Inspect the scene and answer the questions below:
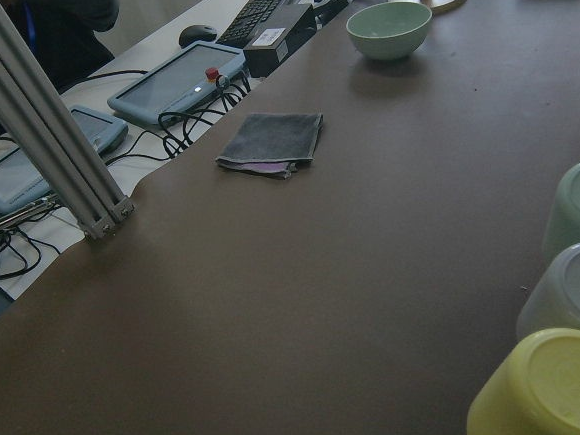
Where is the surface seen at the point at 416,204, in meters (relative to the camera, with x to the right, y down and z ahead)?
(0.140, -0.014, 0.519)

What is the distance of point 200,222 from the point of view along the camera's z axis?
578mm

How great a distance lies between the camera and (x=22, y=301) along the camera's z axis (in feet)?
1.790

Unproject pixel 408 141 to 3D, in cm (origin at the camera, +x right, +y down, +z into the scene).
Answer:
(15.2, -9.7, 60.0)

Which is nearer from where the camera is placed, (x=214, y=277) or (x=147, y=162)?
(x=214, y=277)

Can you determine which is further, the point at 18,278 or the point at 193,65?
the point at 193,65

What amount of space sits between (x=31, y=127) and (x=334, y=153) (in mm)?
355

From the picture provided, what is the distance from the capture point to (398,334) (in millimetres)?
413

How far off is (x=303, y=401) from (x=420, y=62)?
560mm

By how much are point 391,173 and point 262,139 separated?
19.5 centimetres

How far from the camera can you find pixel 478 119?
60.1 centimetres

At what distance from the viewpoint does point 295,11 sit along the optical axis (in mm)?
1109

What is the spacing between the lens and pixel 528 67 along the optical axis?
2.160 ft

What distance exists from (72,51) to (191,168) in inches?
32.32

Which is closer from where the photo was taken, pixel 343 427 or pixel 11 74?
pixel 343 427

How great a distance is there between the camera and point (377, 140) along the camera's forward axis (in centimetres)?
61.6

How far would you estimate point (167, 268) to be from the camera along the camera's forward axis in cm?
53.4

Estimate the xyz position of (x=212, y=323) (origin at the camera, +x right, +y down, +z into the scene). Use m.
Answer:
(-0.078, 0.107, 0.465)

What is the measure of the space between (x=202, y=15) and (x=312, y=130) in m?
0.983

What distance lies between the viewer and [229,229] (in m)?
0.557

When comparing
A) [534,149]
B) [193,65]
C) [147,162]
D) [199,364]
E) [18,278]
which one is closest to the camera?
[199,364]

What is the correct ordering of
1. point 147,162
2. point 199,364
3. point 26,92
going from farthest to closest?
point 147,162 → point 26,92 → point 199,364

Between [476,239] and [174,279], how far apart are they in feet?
1.060
